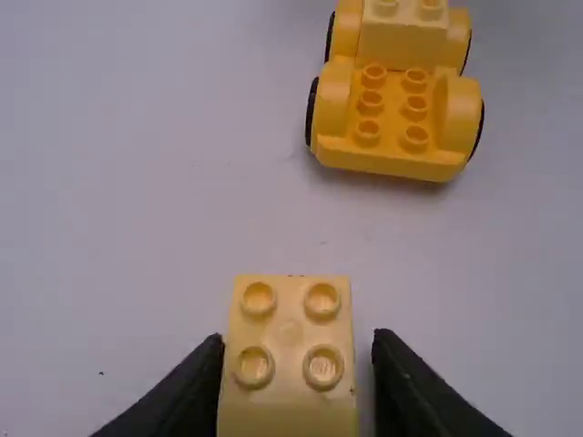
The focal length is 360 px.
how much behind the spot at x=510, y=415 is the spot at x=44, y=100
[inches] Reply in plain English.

2.7 in.

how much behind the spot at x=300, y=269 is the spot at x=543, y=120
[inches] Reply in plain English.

1.5 in.

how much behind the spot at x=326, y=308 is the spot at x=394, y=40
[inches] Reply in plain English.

1.6 in.

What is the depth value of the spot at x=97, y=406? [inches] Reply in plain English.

Around 3.8 in.

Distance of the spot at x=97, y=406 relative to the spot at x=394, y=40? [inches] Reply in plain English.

Close to 6.2 in.

